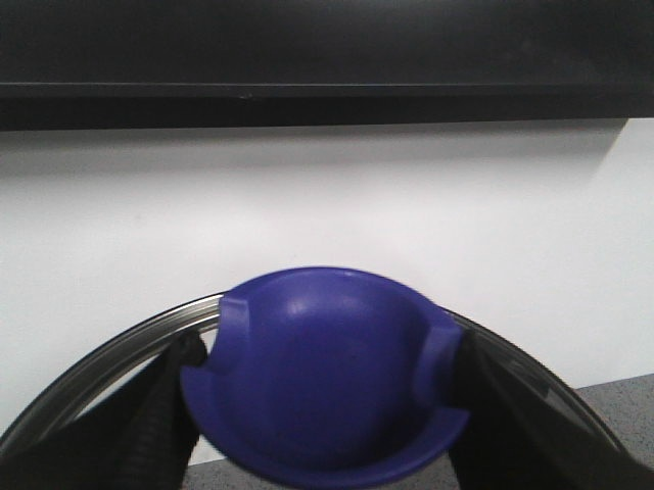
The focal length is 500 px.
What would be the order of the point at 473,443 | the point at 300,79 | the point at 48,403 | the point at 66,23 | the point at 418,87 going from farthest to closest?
the point at 418,87, the point at 300,79, the point at 66,23, the point at 48,403, the point at 473,443

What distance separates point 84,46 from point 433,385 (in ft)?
0.627

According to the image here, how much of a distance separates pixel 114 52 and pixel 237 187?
0.130 meters

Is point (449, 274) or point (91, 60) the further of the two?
point (449, 274)

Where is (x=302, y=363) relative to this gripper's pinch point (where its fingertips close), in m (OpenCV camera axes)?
(-0.005, -0.001, 0.001)

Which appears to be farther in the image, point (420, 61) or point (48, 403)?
point (420, 61)

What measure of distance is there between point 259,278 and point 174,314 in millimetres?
60

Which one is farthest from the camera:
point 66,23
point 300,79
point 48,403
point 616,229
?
point 616,229

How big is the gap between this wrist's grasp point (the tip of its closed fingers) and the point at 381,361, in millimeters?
13

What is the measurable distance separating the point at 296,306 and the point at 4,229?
25.1cm

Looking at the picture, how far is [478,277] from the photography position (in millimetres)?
424

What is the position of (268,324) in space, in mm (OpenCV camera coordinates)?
(-14, 23, 119)

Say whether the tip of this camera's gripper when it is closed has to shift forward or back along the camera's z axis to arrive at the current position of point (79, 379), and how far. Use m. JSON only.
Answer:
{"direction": "forward", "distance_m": 0.030}

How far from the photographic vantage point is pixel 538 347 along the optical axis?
48.3 cm

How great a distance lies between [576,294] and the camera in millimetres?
466

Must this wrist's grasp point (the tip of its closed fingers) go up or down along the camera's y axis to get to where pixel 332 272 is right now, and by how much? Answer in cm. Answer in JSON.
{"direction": "up", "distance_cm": 2.1}

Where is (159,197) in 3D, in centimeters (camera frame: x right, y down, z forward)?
(-10.5, -1.7, 31.7)

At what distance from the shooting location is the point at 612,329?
1.646 feet

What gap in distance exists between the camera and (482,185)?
38.6 centimetres

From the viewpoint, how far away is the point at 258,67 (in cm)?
23.1

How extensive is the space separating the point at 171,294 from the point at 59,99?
6.73 inches

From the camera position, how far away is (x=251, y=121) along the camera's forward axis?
248 mm

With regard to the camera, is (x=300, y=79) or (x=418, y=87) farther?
(x=418, y=87)

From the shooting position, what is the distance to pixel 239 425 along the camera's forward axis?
0.322 ft

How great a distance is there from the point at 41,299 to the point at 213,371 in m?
0.269

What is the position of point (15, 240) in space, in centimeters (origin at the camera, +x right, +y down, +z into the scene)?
(-18.5, 0.9, 30.2)

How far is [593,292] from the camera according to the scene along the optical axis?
47.1cm
